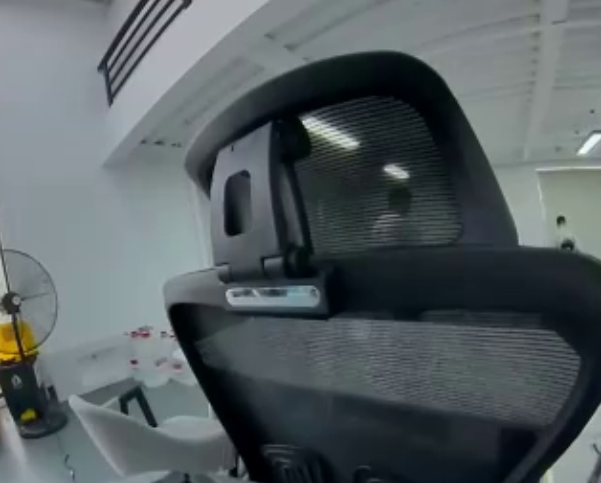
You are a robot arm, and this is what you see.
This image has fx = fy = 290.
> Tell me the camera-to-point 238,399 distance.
about 40.1 cm
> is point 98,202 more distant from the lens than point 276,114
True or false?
true
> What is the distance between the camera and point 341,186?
about 25.6 cm
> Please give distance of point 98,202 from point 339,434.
about 326.0 cm
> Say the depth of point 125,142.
about 252.8 cm
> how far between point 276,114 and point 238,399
about 38.7 cm
